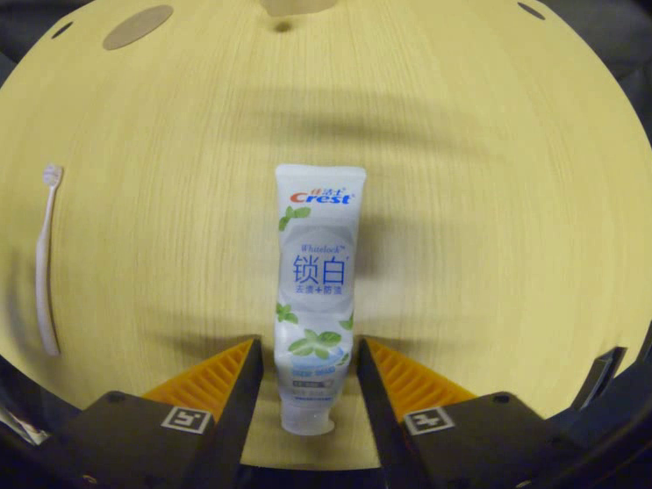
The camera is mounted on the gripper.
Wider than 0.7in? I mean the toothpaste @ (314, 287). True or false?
True.
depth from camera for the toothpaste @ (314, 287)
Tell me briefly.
From the viewpoint of this photo, the toothpaste @ (314, 287) is 4.2in away.
